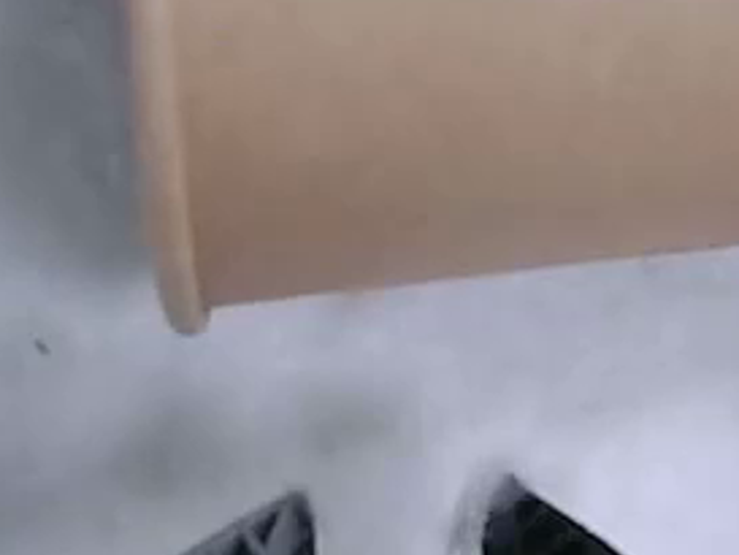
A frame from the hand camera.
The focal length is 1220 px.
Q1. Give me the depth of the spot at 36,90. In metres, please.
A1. 0.156 m

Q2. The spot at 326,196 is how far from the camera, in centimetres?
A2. 10.0 cm

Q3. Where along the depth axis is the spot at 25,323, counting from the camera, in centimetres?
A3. 15.0 cm

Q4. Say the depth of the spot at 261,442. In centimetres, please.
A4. 14.6 cm

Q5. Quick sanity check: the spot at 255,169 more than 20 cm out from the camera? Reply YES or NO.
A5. NO

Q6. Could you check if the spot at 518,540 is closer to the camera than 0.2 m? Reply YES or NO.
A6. YES

